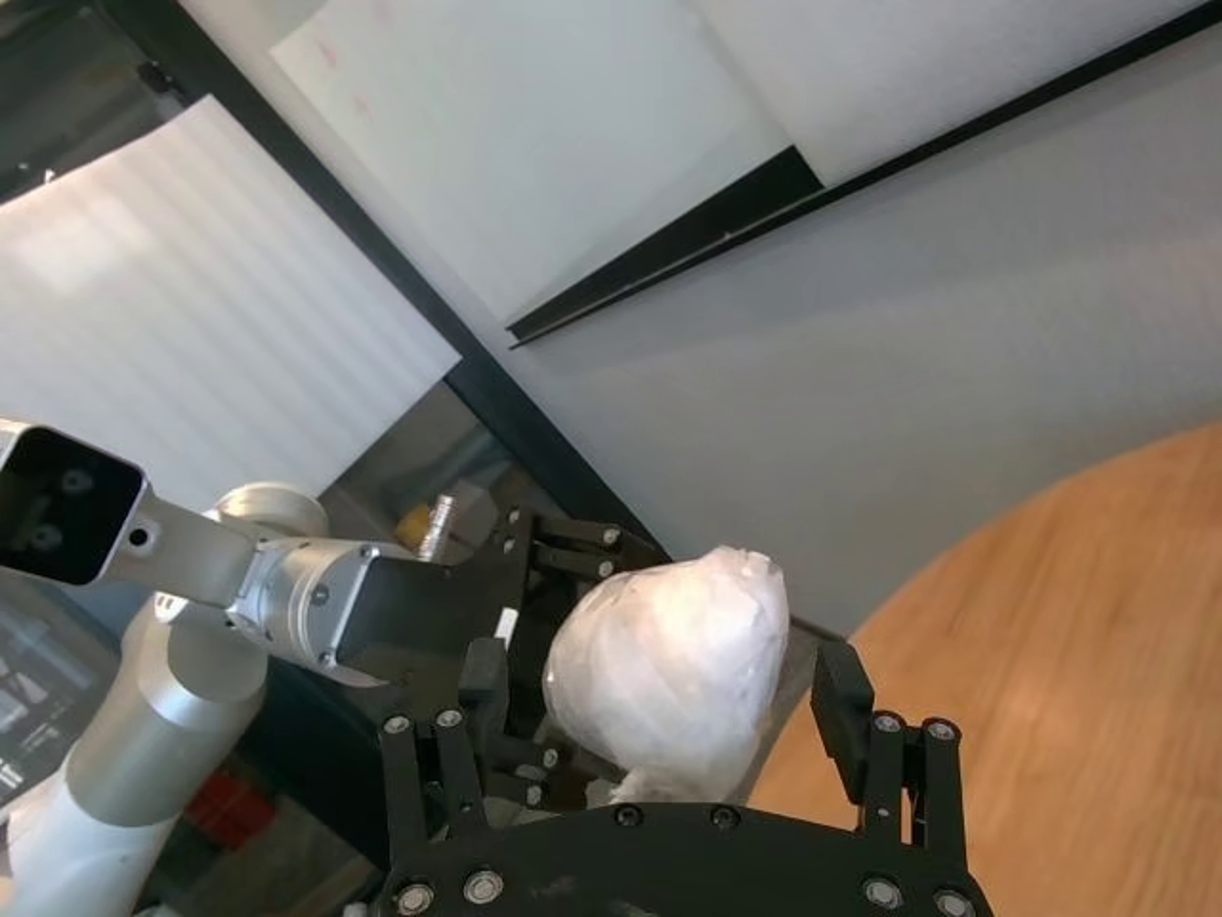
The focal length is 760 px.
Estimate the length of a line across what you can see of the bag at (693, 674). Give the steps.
Real span ~ 5.0 cm
Endpoints: (543, 674), (779, 674)
Span in the image = 779 - 543 = 236 px
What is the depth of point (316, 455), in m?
2.095
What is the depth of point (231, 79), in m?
1.980
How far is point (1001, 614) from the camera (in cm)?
49.6
